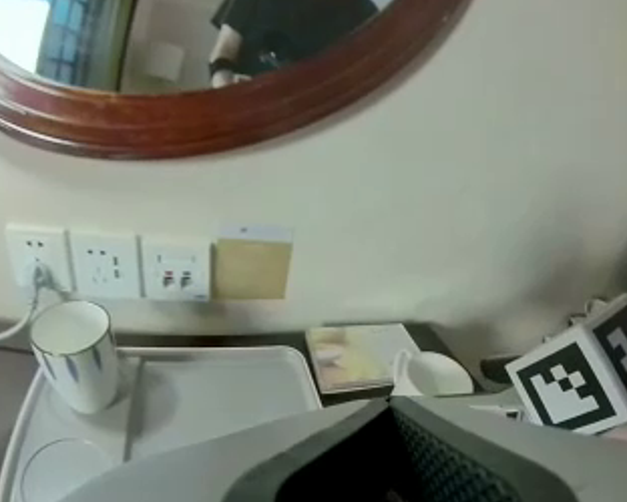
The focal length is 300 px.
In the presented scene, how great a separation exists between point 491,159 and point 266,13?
0.411m

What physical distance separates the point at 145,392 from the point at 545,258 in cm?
82.6

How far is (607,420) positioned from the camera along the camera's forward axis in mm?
106

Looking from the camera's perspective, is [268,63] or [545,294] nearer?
[268,63]

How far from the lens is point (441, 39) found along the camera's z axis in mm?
346

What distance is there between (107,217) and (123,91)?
15.2 cm

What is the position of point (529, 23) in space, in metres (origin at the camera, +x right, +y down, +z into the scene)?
(0.341, -0.392, 0.347)

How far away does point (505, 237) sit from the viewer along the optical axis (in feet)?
1.764

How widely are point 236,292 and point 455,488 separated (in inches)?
16.20

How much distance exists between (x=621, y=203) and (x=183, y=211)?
44.29 inches

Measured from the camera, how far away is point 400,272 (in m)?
0.505

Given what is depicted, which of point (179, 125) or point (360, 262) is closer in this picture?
point (179, 125)

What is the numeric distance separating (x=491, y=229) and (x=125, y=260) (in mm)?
606

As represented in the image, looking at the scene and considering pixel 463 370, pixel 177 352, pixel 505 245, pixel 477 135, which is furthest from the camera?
pixel 505 245

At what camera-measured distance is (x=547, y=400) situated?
0.470 ft

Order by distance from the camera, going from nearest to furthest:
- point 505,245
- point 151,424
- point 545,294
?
point 151,424 → point 505,245 → point 545,294

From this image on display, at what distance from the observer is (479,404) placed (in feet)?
0.669

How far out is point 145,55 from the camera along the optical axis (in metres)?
0.283

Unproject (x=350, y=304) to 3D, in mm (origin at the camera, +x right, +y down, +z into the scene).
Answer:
(61, 91, 505)

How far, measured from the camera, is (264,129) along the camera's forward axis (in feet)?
1.108

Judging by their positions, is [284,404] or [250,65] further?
[284,404]

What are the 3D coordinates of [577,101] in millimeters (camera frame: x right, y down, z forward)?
(529, -319, 432)

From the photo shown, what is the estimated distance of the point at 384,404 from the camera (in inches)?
3.84
